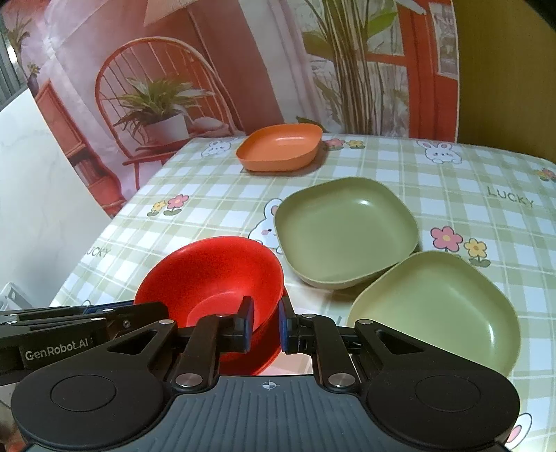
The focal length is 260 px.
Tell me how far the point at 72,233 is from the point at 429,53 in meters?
1.452

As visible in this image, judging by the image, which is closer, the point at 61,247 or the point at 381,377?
the point at 381,377

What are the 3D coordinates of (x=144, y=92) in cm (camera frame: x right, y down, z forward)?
(-32.5, -40.0, 55.3)

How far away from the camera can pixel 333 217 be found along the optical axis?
12.23 inches

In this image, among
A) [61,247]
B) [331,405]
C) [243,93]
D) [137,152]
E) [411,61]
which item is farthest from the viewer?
[61,247]

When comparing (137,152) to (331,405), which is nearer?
(331,405)

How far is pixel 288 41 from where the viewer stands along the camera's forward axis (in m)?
0.396

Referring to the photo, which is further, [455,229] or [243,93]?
[243,93]

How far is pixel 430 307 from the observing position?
20.2 centimetres

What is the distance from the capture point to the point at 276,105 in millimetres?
537

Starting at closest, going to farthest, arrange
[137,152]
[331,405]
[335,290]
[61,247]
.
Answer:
[331,405] < [335,290] < [137,152] < [61,247]

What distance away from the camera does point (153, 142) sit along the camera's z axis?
70.7 cm

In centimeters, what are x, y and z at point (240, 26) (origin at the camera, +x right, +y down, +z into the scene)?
(-5.0, -43.0, 38.3)

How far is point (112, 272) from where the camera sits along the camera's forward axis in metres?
0.361

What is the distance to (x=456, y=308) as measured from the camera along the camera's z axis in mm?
190

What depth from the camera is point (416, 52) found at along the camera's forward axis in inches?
12.53

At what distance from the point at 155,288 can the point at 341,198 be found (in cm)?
24.3

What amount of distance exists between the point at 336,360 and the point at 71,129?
3.335ft

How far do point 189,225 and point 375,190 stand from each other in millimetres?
271

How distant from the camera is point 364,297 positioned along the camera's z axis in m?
0.207

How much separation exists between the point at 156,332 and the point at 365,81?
540 millimetres

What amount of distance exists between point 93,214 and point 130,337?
1.252 m

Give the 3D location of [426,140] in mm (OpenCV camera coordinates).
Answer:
(315, -200, 412)
